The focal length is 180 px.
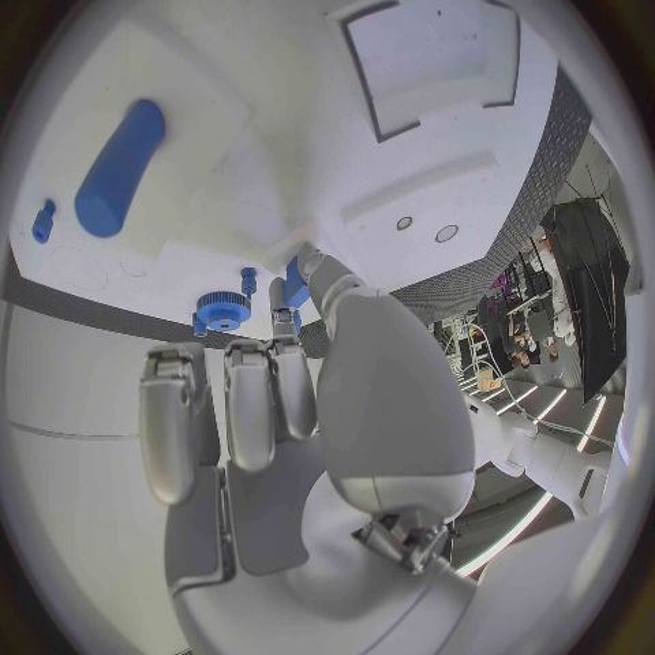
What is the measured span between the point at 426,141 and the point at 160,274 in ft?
0.684

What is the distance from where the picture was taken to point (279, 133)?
0.217 ft

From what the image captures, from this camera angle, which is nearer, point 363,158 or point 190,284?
point 363,158

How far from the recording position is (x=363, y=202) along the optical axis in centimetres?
10.9

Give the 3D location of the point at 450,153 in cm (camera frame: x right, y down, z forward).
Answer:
(7.8, -8.4, 7.5)

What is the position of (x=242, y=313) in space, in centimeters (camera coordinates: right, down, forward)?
(-8.8, -1.4, 19.5)

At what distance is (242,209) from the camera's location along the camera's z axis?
0.099 m

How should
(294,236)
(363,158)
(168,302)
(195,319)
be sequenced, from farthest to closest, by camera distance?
(195,319)
(168,302)
(294,236)
(363,158)

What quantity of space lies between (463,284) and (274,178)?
357 millimetres

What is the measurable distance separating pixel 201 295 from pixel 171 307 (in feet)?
0.160

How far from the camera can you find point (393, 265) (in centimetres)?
17.7

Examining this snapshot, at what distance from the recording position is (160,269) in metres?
0.116

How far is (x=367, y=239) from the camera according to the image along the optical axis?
13.5cm

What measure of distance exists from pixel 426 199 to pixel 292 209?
9.1 cm

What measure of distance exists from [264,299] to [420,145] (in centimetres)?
18.5

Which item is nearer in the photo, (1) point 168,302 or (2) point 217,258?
(2) point 217,258

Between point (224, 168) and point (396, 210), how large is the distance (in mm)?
108

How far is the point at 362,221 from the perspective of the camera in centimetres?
11.8

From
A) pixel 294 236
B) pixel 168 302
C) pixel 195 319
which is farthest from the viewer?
pixel 195 319

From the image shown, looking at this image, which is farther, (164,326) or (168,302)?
(164,326)

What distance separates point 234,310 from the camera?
18.6 cm

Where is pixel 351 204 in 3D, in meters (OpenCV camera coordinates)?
(0.020, -0.065, 0.110)

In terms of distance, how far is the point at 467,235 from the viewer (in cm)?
13.9
